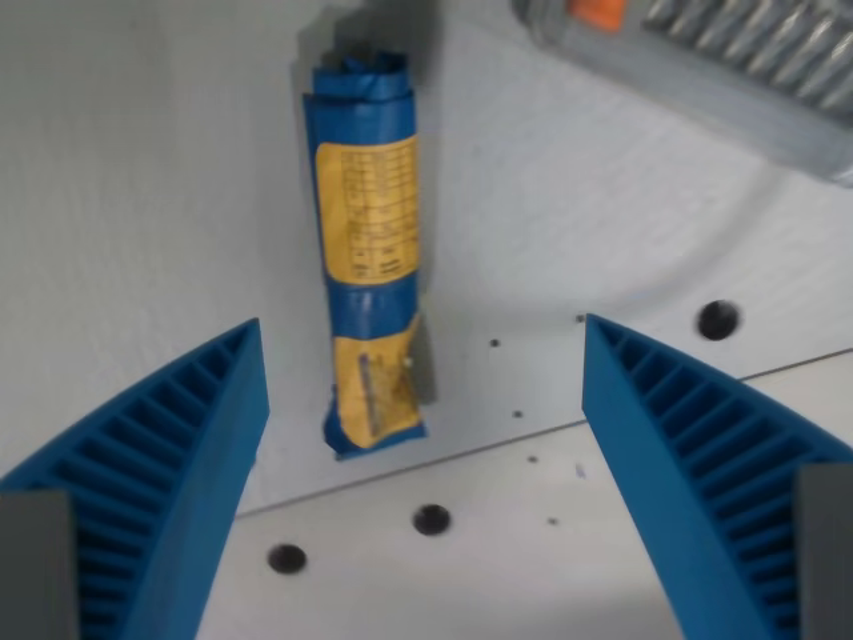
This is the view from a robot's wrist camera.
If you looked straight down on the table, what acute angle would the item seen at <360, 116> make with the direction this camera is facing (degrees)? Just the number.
2
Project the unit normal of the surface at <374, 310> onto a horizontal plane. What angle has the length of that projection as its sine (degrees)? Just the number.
5
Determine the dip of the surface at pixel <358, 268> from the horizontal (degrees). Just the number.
16
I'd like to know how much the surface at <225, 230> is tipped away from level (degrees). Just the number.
0
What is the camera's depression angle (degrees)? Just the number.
63
